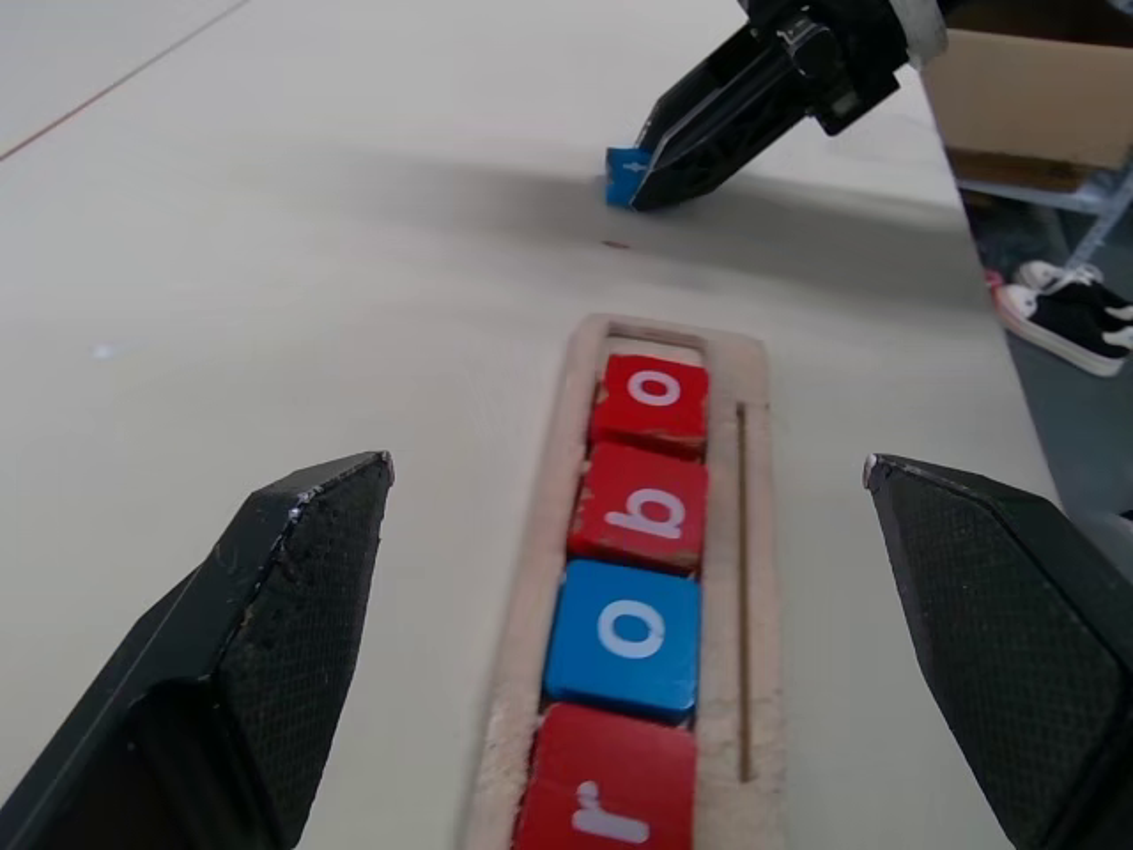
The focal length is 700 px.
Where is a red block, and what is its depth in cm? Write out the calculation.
Pixel: (611, 787)
Endpoints: (531, 776), (692, 784)
Apparent span = sqrt((692 - 531)^2 + (784 - 776)^2) = 161 px
Physical span ≈ 3.0 cm
Distance = focal length * physical span / apparent span = 700 * 3.0 / 161 = 13.0 cm
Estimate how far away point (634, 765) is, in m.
0.131
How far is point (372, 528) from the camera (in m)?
0.098
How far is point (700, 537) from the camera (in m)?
0.167
